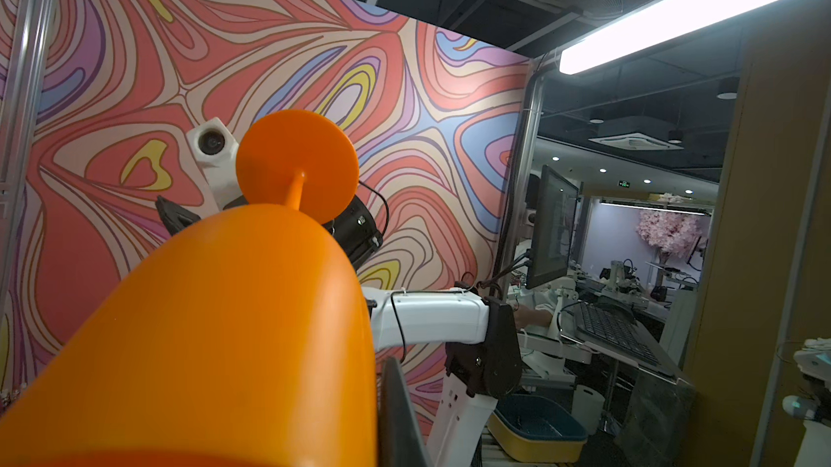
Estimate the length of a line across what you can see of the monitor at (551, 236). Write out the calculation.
True span: about 22.5 cm
Endpoints: (545, 282), (561, 175)
Span in the image = sqrt((561 - 545)^2 + (282 - 175)^2) = 108 px
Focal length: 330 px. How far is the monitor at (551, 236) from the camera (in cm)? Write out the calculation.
Depth = focal length * true span / span in the image = 330 * 22.5 / 108 = 68.8 cm
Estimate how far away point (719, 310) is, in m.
1.925
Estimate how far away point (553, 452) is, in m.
0.865
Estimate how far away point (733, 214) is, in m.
1.935
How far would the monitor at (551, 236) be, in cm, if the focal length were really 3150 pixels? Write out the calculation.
Depth = focal length * true span / span in the image = 3150 * 22.5 / 108 = 656.2 cm
